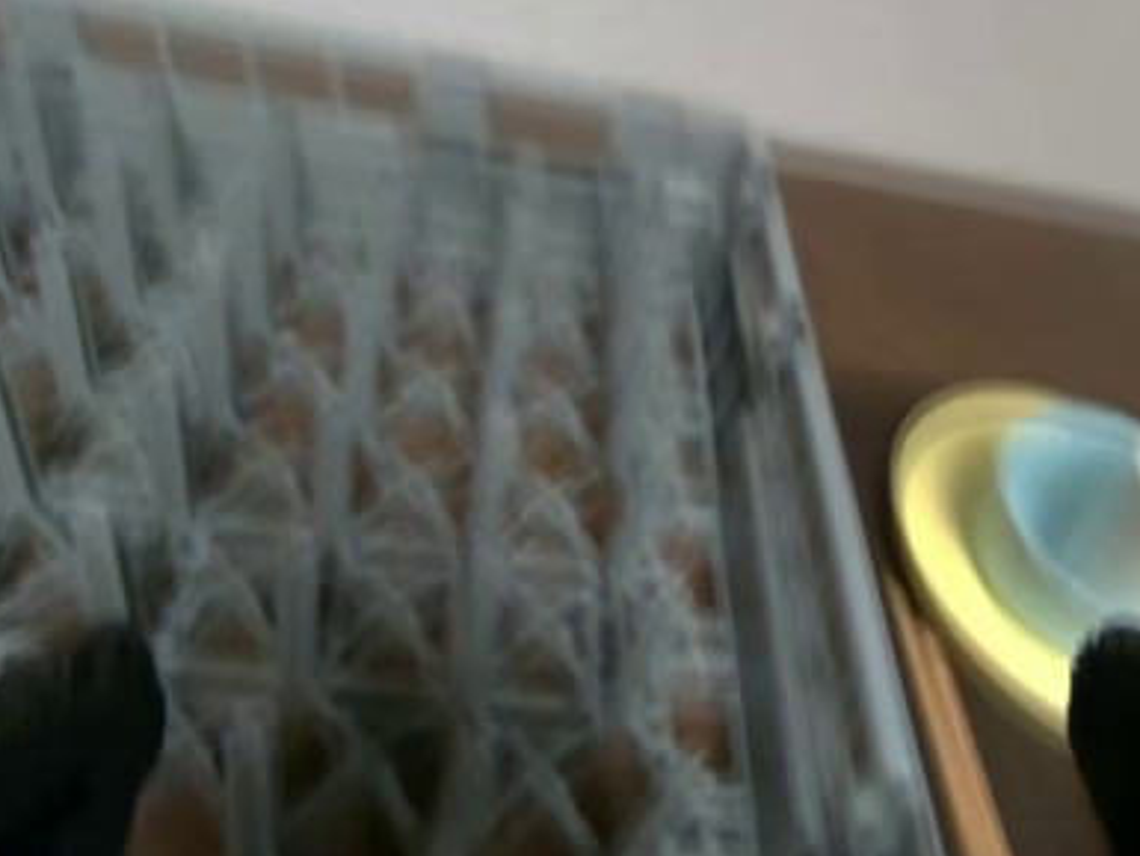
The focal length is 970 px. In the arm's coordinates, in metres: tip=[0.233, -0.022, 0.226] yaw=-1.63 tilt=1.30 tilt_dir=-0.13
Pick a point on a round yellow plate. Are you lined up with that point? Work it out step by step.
Round yellow plate: pixel (957, 425)
Spot straight below the gripper: below the picture
Error right in the picture ≈ 0.222 m
Error up in the picture ≈ 0.264 m
Picture right, in the arm's axes = (cos(yaw), sin(yaw)) = (cos(-1.63), sin(-1.63)) = (-0.059, -0.998)
Picture up, in the arm's axes = (-sin(yaw), cos(yaw)) = (0.998, -0.059)
Move = error right × picture right + error up × picture up = 0.222 × (-0.059, -0.998) + 0.264 × (0.998, -0.059) = (0.250, -0.237) m
New position = tip + move = (0.233, -0.022) + (0.250, -0.237) = (0.483, -0.259) m
Length of the move = √(0.250² + (-0.237)²) = 0.344 m
Lined up (within 0.02 m)? 0.344 ≥ 0.02, so no
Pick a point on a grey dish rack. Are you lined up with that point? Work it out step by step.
Grey dish rack: pixel (238, 333)
Spot straight below the gripper: below the picture
Error right in the picture ≈ -0.106 m
Error up in the picture ≈ 0.244 m
Picture right, in the arm's axes = (cos(yaw), sin(yaw)) = (cos(-1.63), sin(-1.63)) = (-0.059, -0.998)
Picture up, in the arm's axes = (-sin(yaw), cos(yaw)) = (0.998, -0.059)
Move = error right × picture right + error up × picture up = -0.106 × (-0.059, -0.998) + 0.244 × (0.998, -0.059) = (0.250, 0.091) m
New position = tip + move = (0.233, -0.022) + (0.250, 0.091) = (0.483, 0.069) m
Length of the move = √(0.250² + 0.091²) = 0.266 m
Lined up (within 0.02 m)? 0.266 ≥ 0.02, so no
